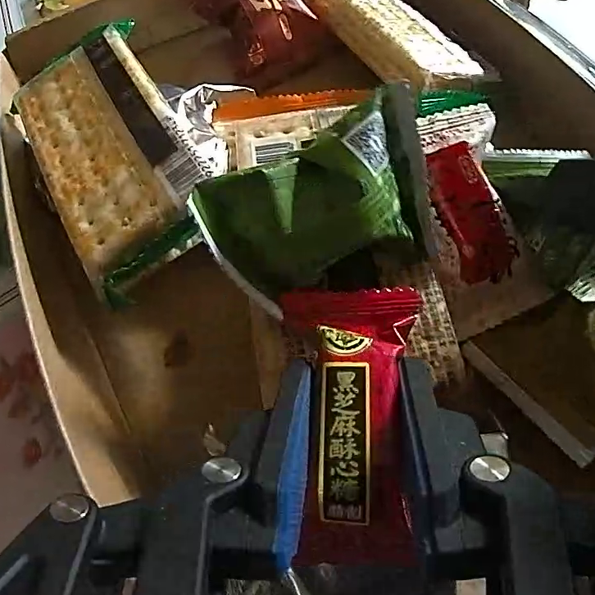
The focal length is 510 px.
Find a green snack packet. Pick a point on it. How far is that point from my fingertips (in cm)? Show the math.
Where the fingertips would meet: pixel (353, 371), depth ≈ 13.1 cm
Green snack packet: pixel (277, 223), depth ≈ 11.7 cm
Forward = object depth - fingertip depth = 11.7 - 13.1 = -1.4 cm
Right of the fingertips ≈ -1.8 cm
Down from the fingertips ≈ -3.9 cm
Distance = √(forward² + right² + down²) = √((-1.4)² + (-1.8)² + (-3.9)²) = 4.5 cm
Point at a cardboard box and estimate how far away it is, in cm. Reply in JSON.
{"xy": [141, 378], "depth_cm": 14.6}
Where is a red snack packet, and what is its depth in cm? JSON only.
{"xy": [355, 507], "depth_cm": 9.3}
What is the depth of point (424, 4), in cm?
23.3
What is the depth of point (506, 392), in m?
0.134
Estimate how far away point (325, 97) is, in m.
0.187
